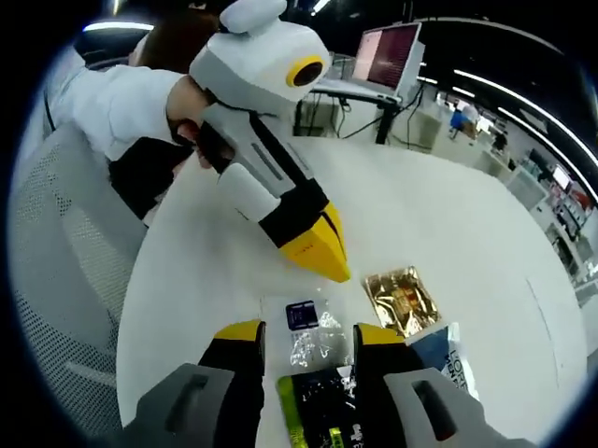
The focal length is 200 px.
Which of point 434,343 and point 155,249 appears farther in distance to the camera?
point 155,249

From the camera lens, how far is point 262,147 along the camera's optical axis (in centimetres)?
10.1

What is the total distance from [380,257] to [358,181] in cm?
14.5

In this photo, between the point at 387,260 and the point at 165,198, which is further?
the point at 165,198

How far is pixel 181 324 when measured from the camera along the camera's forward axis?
116mm

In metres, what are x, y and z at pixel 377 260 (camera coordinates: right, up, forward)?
(0.065, -0.028, 0.186)

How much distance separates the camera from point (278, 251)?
0.181m

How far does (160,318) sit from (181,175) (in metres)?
0.236

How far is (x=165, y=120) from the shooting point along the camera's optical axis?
9.0 centimetres

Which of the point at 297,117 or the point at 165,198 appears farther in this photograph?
the point at 297,117

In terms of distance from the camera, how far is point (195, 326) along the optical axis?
0.119m

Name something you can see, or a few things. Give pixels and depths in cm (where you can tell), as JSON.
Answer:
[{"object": "monitor", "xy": [388, 56]}, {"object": "dark label", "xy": [304, 327], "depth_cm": 13.3}, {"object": "mesh chair", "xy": [56, 280]}]

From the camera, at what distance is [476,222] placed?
27.5 centimetres

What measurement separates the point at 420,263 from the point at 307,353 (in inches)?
5.91

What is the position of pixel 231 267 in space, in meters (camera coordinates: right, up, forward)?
(-0.070, -0.031, 0.161)

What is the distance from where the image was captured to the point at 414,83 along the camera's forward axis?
2.590 meters

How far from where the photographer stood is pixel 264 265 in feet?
0.550

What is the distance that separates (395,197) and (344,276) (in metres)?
0.205
